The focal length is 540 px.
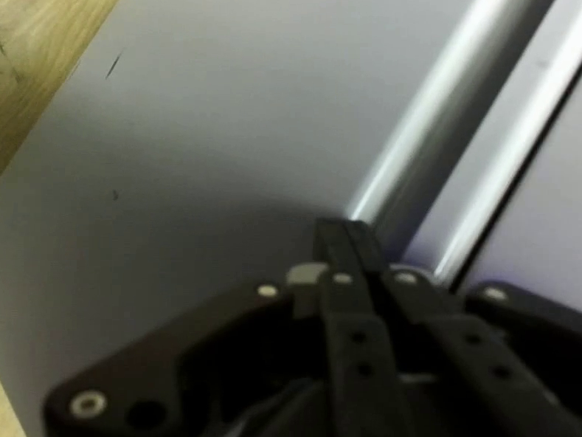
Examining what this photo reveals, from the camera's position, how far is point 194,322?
0.108 m

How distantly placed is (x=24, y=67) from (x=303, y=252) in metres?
0.303

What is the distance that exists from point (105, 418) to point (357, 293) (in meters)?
0.059

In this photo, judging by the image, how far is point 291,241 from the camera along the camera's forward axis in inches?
6.99

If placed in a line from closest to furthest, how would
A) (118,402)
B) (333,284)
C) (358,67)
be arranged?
1. (118,402)
2. (333,284)
3. (358,67)

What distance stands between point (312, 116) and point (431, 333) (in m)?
0.102

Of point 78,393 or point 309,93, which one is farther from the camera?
point 309,93

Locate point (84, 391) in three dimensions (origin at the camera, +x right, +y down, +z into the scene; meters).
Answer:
(-0.034, 0.029, 0.087)

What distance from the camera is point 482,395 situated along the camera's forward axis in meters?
0.087

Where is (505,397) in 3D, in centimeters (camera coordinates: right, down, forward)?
(3.2, 2.7, 8.6)

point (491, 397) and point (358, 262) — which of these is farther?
point (358, 262)

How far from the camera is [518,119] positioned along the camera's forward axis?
0.510 feet

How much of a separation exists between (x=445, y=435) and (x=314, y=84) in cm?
13.1

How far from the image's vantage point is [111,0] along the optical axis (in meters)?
0.399

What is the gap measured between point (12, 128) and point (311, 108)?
0.940ft

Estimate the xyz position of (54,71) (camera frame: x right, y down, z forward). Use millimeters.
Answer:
(-177, -110, 387)

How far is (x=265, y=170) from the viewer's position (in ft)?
0.630

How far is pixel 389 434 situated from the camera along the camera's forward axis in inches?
2.98

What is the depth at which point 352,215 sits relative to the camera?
0.168m

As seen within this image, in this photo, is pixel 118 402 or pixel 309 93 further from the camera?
pixel 309 93

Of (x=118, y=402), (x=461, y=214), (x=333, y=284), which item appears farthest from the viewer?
(x=461, y=214)

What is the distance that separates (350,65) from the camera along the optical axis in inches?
7.26
